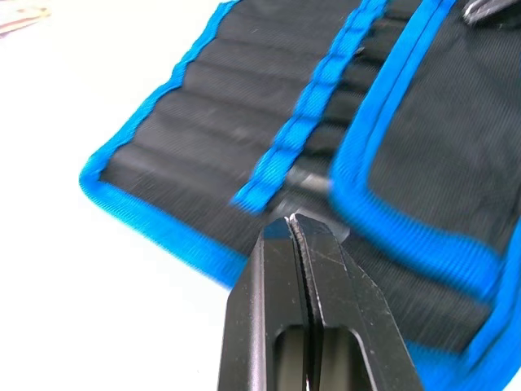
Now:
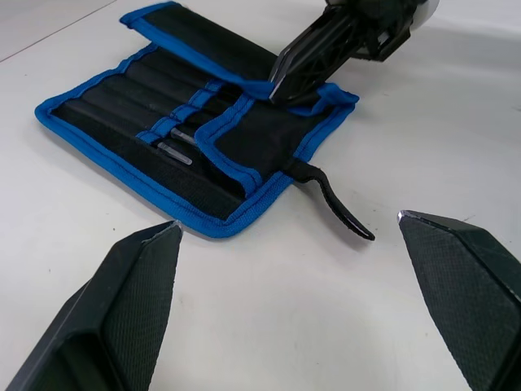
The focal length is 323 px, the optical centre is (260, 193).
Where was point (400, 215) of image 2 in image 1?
out of view
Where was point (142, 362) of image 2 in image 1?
on the gripper
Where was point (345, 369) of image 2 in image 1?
out of view
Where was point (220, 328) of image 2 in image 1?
out of view
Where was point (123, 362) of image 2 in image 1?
on the gripper
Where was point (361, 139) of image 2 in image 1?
out of view
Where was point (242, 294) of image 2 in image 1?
out of view
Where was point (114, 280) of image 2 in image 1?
on the gripper
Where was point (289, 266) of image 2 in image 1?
out of view
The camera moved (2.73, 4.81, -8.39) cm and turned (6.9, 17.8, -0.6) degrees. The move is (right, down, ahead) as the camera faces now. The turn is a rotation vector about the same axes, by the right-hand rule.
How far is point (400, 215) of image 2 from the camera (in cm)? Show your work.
Same point in image 1: out of view, so can't triangulate
Estimated depth ~ 10.2 cm
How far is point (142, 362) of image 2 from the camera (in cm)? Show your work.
Same point in image 1: it moves with the camera, so can't triangulate
Estimated depth ~ 6.8 cm
